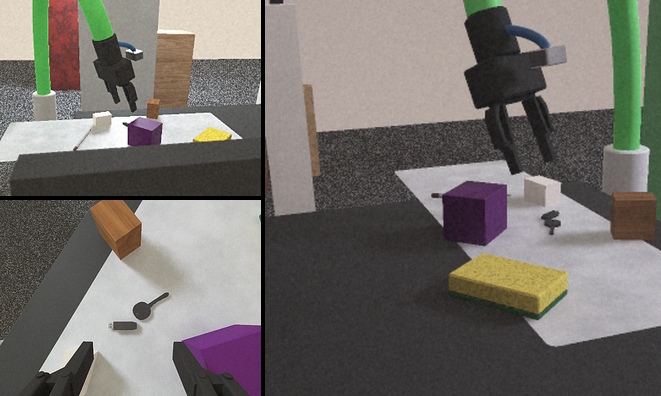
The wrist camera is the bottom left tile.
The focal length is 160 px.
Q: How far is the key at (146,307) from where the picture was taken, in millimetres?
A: I'd say 214 millimetres.
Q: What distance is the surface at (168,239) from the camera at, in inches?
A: Close to 9 inches.
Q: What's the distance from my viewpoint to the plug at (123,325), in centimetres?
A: 21 centimetres.
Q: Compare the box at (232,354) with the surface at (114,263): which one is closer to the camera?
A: The closer one is the box at (232,354).
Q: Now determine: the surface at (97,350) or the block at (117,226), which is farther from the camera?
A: The surface at (97,350) is further.
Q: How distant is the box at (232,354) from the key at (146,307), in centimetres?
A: Straight line: 11 centimetres.
